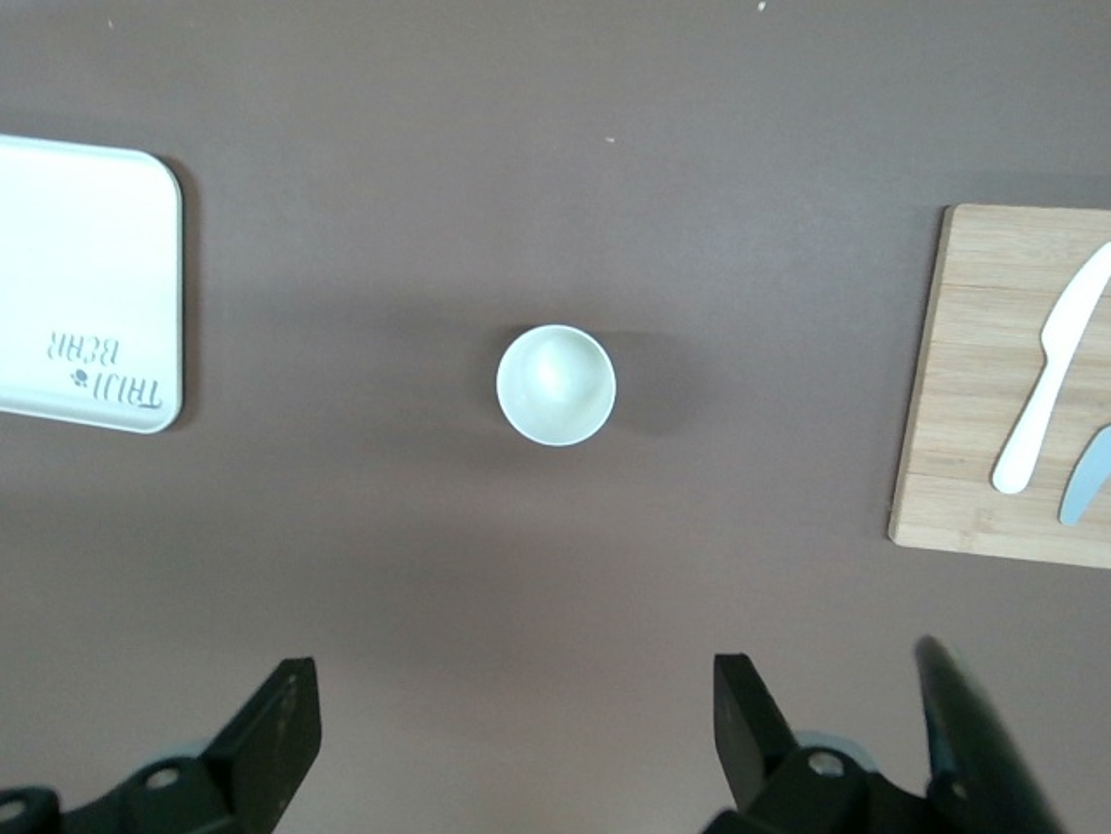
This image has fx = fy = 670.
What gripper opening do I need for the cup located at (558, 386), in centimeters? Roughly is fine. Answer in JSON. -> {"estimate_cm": 8}
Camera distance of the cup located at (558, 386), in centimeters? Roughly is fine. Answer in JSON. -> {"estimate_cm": 49}
